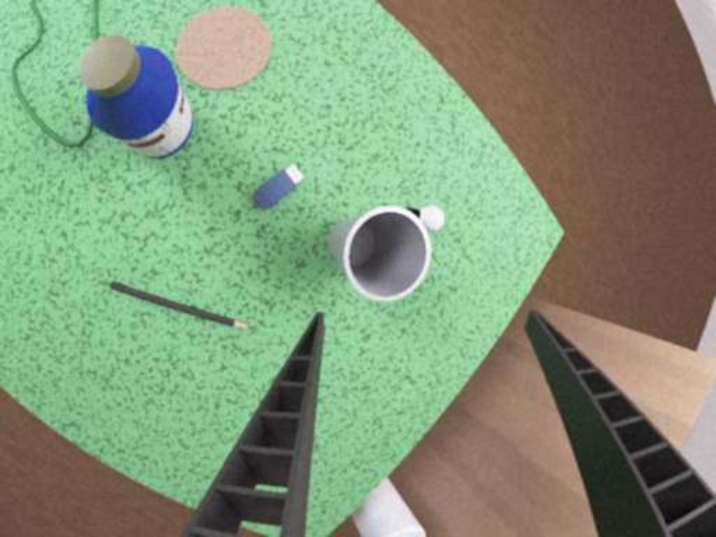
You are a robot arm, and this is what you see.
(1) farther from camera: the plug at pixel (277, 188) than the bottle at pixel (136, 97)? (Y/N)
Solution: Y
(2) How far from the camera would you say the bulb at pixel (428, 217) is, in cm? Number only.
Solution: 32.4
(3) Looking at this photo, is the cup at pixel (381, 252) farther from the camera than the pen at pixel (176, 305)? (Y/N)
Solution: Y
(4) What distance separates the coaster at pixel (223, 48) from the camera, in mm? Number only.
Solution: 250
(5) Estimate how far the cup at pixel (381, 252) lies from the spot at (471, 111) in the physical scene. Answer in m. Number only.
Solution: 0.195
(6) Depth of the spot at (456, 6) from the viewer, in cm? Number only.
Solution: 100.2
